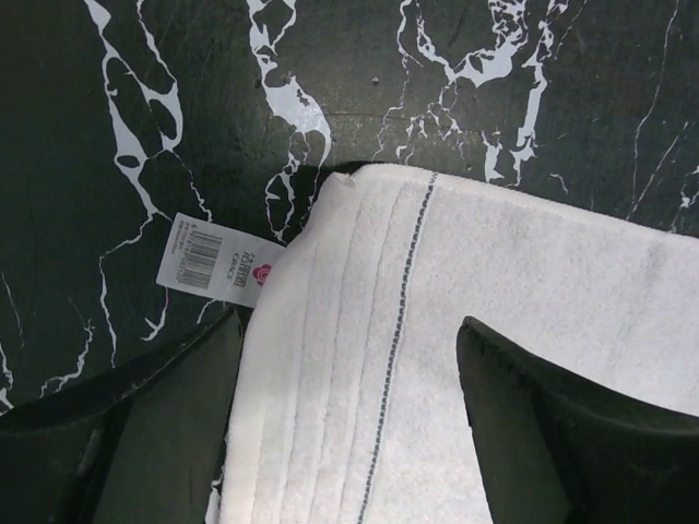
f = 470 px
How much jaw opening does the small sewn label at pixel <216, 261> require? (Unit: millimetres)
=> Around 29 millimetres, I'd say.
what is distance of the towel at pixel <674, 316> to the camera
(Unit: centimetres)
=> 25.7 centimetres.
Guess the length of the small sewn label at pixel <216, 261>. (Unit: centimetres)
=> I'd guess 4.1 centimetres.
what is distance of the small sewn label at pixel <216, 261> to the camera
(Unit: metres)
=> The small sewn label at pixel <216, 261> sits about 0.187 metres away.
